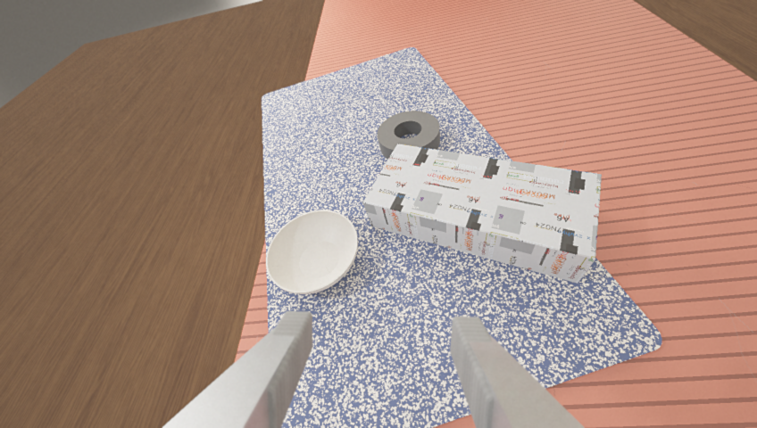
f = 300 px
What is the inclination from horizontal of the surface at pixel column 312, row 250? 1 degree
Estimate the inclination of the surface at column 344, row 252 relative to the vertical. 63 degrees
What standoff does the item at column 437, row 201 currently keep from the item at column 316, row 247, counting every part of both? 0.017 metres
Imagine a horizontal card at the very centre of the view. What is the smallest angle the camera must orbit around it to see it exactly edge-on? 51 degrees
